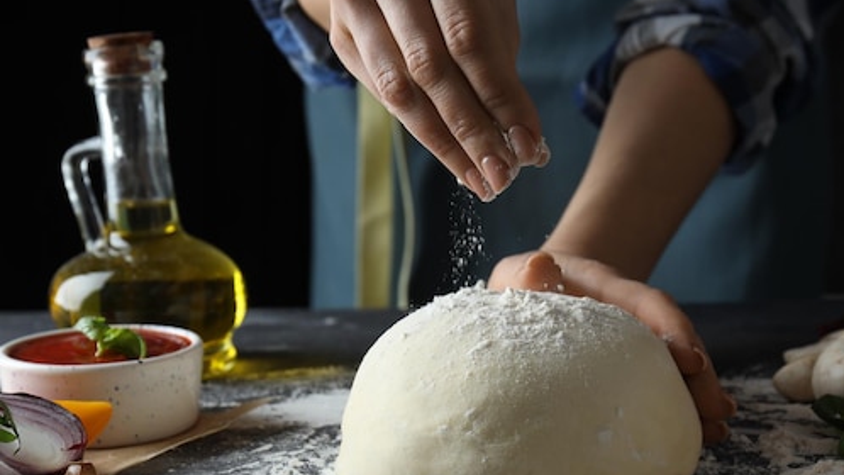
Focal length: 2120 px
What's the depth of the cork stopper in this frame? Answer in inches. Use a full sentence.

The cork stopper sits 46.9in from the camera.

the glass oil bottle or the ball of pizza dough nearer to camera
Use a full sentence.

Of the glass oil bottle and the ball of pizza dough, the lower depth value goes to the ball of pizza dough.

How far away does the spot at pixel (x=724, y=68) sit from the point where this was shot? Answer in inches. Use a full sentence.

From the viewpoint of this photo, the spot at pixel (x=724, y=68) is 53.1in away.

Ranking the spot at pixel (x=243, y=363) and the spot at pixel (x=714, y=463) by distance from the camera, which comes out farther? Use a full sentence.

When the spot at pixel (x=243, y=363) and the spot at pixel (x=714, y=463) are compared by camera distance, the farther is the spot at pixel (x=243, y=363).

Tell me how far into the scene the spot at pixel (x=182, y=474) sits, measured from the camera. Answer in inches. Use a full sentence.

The distance from the camera to the spot at pixel (x=182, y=474) is 41.6in.

